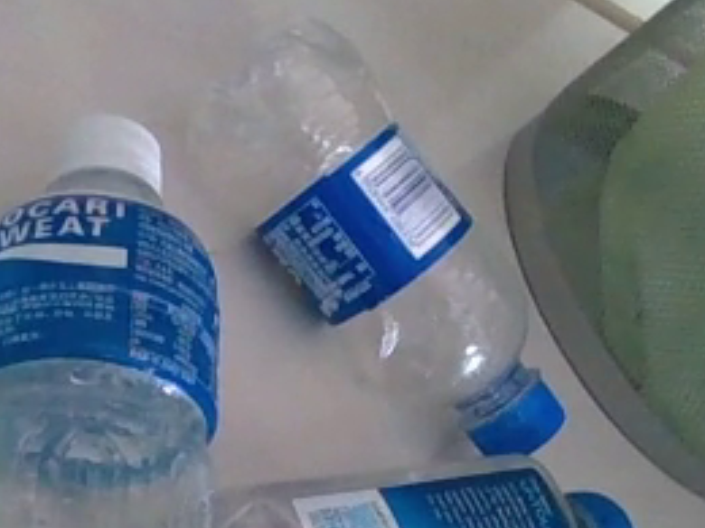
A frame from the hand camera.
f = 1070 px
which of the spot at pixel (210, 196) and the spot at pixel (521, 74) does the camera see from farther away the spot at pixel (521, 74)
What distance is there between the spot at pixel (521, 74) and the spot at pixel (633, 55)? 9.4cm
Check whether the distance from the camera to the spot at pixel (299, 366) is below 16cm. no
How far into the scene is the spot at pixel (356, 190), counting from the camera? 33.0cm
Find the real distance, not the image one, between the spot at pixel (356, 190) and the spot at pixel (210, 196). 5.7cm
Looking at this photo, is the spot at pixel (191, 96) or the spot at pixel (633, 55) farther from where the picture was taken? the spot at pixel (633, 55)
